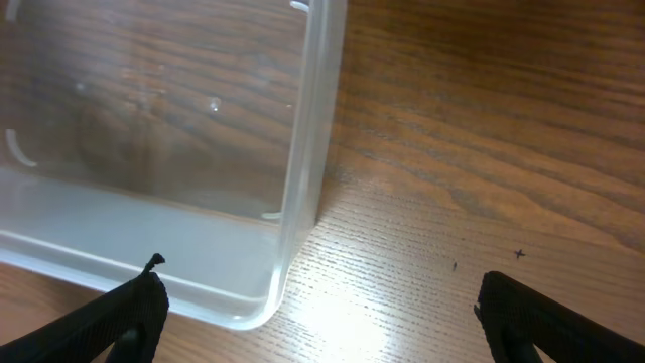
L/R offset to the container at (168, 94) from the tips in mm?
left by 115
